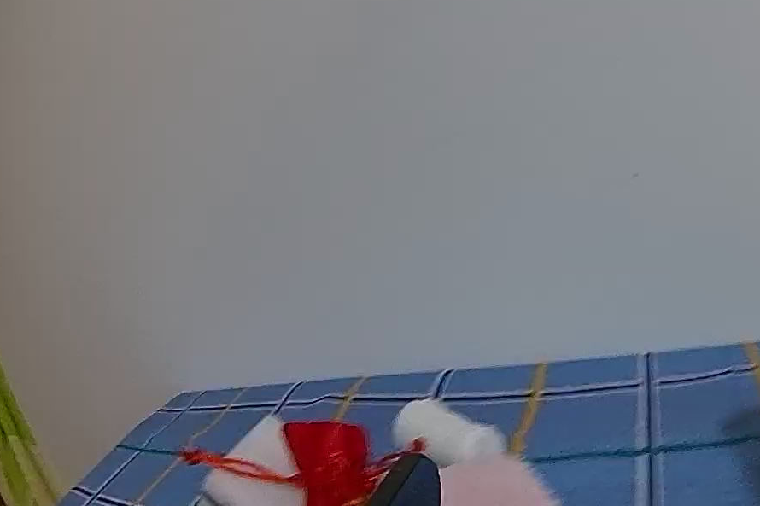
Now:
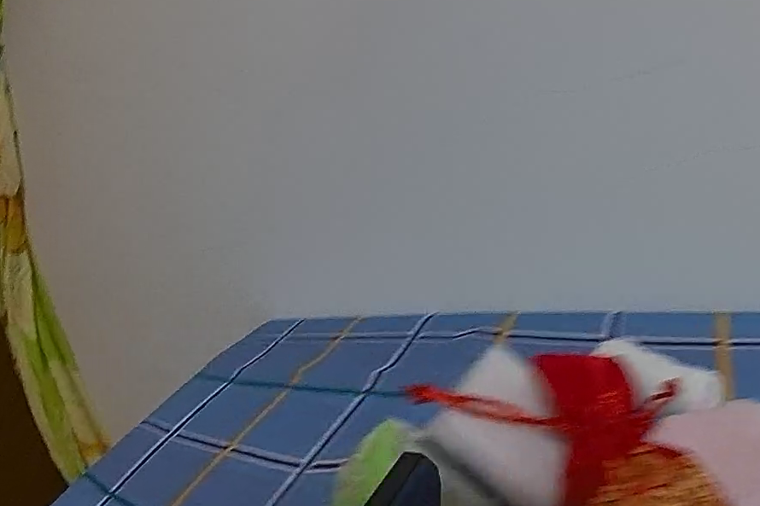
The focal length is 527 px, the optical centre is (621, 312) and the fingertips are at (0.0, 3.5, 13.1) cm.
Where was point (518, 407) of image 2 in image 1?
[267, 467]
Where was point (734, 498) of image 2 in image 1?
out of view
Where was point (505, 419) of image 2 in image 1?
[258, 478]
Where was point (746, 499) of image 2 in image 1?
out of view
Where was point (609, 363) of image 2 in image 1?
[348, 426]
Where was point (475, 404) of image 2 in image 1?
[235, 464]
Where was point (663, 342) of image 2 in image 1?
[479, 397]
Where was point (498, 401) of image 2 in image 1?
[252, 462]
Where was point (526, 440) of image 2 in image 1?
[274, 496]
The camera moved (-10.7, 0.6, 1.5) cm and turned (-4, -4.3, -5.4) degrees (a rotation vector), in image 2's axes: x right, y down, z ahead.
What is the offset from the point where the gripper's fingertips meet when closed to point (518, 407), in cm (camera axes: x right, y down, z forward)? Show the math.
In image 1: (267, 467)
Lens distortion: too large to triangulate
Depth by eye ≈ 18.8 cm
Right of the camera = (x - centre x) × depth / focal length = (518 - 621) × 18.8 / 527 = -3.7 cm
Down from the camera = (y - centre y) × depth / focal length = (407 - 312) × 18.8 / 527 = 3.4 cm
Offset = (right, down, depth) - fingertips = (-3.7, 3.4, 18.8) - (0.0, 3.5, 13.1) = (-3.7, -0.1, 5.7) cm
Would the fingertips close on that exact spot? no
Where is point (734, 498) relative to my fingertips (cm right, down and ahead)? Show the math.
In image 1: out of view, so can't triangulate
Depth by eye ≈ 19.1 cm
Right of the camera ≈ 4.4 cm
Down from the camera ≈ 7.2 cm
Offset = (right, down, depth) - fingertips = (4.4, 7.2, 19.1) - (0.0, 3.5, 13.1) = (4.4, 3.7, 6.0) cm
Would the fingertips close on that exact spot? no
